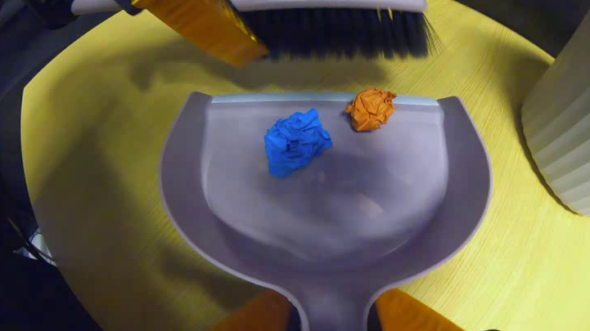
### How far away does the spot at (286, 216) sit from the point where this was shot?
About 171 mm from the camera.

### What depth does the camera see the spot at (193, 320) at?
Its depth is about 165 mm.

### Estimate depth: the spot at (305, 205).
Roughly 173 mm.

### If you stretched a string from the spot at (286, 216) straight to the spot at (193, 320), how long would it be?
Just about 129 mm.

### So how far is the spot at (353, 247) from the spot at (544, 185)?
It comes to 213 mm.

